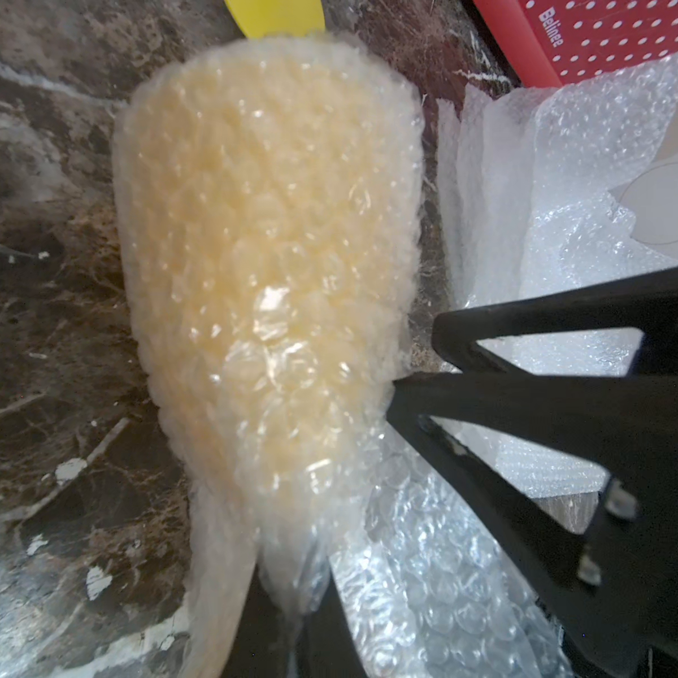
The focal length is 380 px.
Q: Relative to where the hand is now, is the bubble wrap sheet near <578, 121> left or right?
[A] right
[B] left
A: A
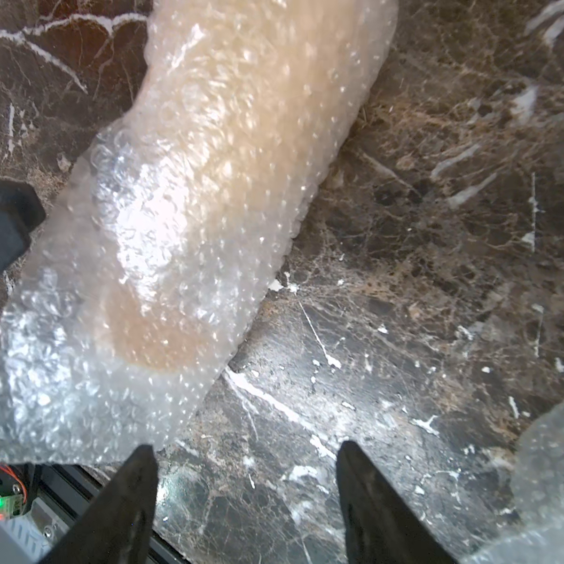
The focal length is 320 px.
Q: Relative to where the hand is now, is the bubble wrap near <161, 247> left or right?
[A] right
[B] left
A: B
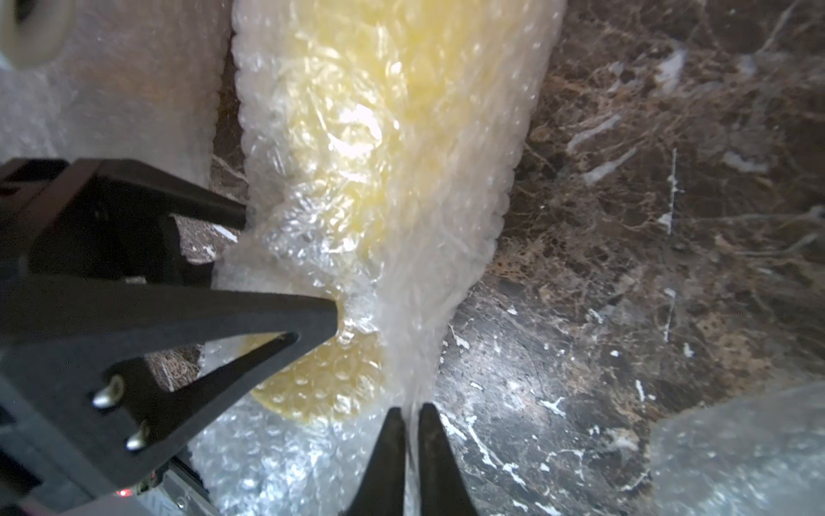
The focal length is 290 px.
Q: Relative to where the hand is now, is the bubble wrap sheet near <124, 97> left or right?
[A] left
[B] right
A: A
